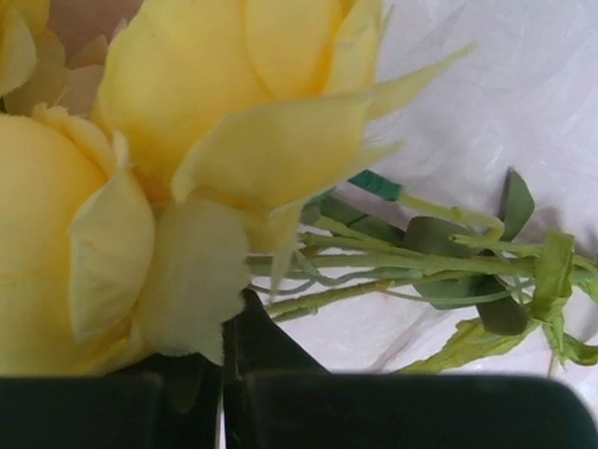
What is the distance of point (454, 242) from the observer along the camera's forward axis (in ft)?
0.55

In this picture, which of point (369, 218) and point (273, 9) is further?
point (369, 218)

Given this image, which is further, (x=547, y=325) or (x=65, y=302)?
(x=547, y=325)

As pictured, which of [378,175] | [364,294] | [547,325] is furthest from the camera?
[547,325]

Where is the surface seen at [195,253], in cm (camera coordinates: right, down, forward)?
(-1.5, 0.4, 8.0)

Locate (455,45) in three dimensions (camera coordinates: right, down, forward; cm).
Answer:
(3.7, -4.3, 13.7)

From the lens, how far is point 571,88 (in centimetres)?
15.3

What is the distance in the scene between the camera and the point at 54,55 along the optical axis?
0.10 m

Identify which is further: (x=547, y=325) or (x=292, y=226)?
(x=547, y=325)

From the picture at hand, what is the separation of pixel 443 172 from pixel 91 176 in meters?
0.11

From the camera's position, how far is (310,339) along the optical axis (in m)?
0.19

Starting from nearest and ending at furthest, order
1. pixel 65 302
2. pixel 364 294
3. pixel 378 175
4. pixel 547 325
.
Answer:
pixel 65 302
pixel 378 175
pixel 364 294
pixel 547 325

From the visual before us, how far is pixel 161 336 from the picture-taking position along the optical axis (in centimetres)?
8.0

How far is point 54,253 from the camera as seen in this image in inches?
2.88

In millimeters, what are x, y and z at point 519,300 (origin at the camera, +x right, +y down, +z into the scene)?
(69, 24, 184)

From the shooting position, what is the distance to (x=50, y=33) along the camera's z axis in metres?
0.10

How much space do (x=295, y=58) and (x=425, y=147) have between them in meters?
0.08

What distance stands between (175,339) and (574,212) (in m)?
0.15

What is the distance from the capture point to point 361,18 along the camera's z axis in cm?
8.6

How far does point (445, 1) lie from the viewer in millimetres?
129

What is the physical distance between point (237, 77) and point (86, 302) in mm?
39

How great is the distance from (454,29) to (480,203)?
56 mm

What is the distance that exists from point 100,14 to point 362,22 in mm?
59
